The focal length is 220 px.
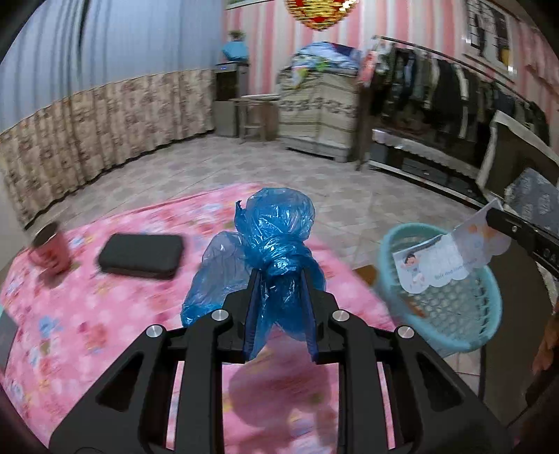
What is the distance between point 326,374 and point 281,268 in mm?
141

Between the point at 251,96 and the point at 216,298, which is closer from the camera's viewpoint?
the point at 216,298

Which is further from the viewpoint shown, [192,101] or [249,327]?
[192,101]

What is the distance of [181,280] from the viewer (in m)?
0.26

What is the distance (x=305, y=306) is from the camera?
0.282ft

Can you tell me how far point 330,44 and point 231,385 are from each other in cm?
240.2

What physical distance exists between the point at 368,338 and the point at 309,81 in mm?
2140

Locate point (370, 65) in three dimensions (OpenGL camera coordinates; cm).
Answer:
(76.8, 132.7, -135.2)

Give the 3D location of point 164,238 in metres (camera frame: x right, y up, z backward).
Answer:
(-0.177, -0.024, -0.300)

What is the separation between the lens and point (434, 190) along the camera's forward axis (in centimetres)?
170.5

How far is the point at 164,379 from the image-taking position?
0.05m

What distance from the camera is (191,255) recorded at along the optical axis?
0.968 feet

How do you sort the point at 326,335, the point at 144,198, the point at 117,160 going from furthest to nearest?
the point at 117,160 > the point at 144,198 > the point at 326,335

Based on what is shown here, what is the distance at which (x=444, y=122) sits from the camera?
126.4cm

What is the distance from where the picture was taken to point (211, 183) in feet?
5.03

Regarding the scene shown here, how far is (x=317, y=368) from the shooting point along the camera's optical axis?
17.1 centimetres

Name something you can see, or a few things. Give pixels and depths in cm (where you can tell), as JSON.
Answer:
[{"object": "pink table cloth", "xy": [87, 307]}, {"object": "clothes rack", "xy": [454, 91]}, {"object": "light blue basket", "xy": [454, 314]}, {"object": "red cup", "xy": [51, 250]}, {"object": "black case", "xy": [142, 255], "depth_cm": 26.8}, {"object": "crumpled blue plastic bag", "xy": [276, 227], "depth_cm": 13.9}]

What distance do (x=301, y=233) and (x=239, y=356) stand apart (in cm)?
9.3
